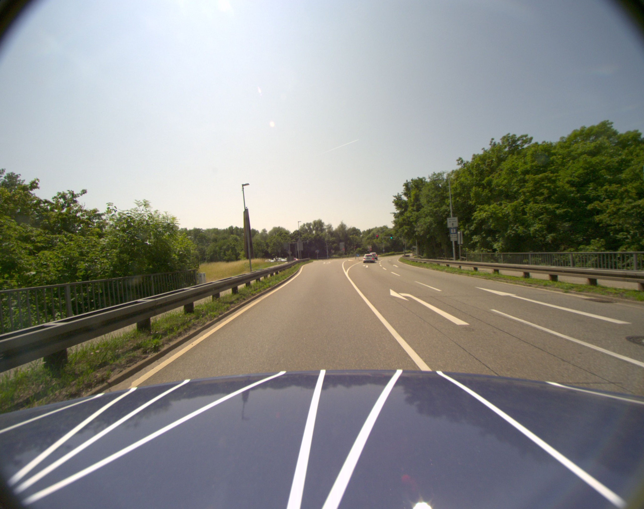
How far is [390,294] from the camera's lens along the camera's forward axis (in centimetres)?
914

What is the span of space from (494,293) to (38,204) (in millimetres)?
18915

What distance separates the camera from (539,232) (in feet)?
44.4

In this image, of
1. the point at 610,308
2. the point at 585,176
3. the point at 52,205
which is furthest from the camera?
the point at 585,176

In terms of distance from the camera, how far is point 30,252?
795 centimetres

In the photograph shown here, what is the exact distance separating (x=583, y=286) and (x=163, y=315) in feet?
44.7

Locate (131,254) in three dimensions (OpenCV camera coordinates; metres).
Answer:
(-7.02, -0.08, 8.30)

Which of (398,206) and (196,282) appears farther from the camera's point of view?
(398,206)

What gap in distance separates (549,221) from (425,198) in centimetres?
1254

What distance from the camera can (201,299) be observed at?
18.3 feet

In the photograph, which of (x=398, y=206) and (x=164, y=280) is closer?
(x=164, y=280)

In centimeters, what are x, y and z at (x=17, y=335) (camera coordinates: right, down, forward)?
(-657, 167, 485)

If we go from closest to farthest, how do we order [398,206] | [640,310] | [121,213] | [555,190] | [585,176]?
[640,310], [121,213], [555,190], [585,176], [398,206]

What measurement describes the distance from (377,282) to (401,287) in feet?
6.79

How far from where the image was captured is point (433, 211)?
25317 mm

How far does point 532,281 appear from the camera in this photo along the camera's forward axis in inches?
391

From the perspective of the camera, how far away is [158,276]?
891 centimetres

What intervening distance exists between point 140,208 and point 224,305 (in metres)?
5.37

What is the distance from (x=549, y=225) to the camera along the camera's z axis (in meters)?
15.3

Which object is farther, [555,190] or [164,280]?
[555,190]

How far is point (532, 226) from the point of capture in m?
14.2

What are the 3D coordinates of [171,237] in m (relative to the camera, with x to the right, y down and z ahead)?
(-6.01, -0.77, 8.97)

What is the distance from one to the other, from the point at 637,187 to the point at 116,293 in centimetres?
2602
